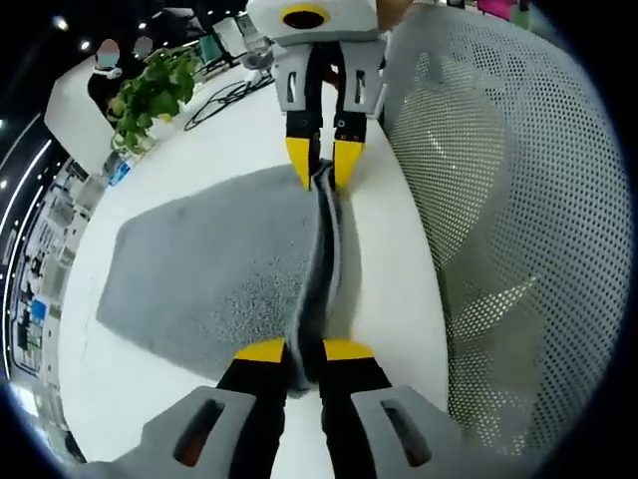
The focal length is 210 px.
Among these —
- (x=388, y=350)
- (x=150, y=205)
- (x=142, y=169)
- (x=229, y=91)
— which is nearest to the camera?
(x=388, y=350)

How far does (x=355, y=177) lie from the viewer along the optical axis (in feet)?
0.604

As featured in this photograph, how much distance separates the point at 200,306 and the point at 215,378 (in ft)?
0.194

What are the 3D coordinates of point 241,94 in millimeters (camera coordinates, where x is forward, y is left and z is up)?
(430, 185, 387)

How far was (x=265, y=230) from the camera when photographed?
0.171m

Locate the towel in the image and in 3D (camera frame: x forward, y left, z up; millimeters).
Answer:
[209, 274], at (162, 86, -27)

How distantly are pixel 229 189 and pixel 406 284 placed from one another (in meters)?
0.195

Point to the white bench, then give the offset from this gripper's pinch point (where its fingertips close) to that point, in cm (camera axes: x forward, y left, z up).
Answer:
[399,259], offset (1.1, -6.2, 3.9)

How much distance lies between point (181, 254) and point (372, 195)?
7.42 inches

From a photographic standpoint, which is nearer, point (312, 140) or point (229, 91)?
point (312, 140)

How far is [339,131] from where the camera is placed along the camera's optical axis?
0.461ft

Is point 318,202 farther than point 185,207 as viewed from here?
No

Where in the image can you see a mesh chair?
(508, 200)

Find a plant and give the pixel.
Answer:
(150, 95)

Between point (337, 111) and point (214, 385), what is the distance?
220 mm

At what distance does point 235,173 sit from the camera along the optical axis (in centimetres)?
24.3

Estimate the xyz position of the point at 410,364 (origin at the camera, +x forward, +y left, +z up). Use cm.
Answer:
(10.1, -5.8, -7.2)

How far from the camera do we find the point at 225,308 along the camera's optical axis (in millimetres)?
143

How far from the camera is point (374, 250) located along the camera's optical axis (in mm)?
144

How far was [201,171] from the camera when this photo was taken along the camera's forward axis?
0.281 m

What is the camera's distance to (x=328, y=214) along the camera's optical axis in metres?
0.160
